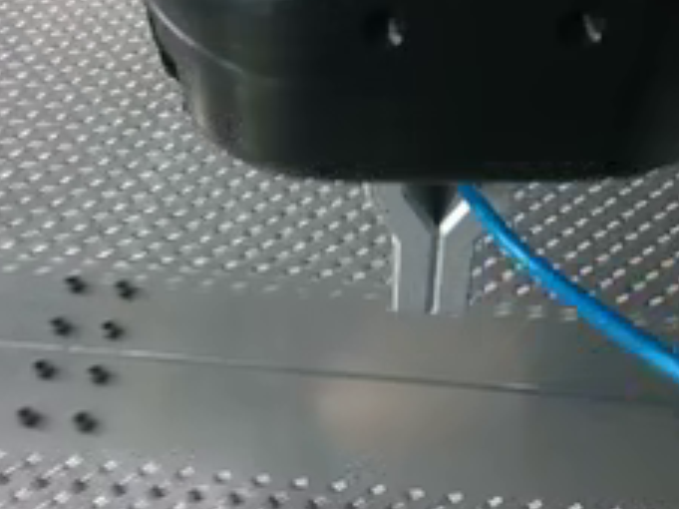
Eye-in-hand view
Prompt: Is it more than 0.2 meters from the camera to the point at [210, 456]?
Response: Yep

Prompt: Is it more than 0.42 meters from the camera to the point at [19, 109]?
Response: Yep

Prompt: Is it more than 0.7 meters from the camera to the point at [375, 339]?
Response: Nope

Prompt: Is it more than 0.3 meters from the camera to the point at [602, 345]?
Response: Yep

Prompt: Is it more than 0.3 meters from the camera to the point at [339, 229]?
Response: Yep

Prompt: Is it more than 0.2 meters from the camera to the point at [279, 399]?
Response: Yep

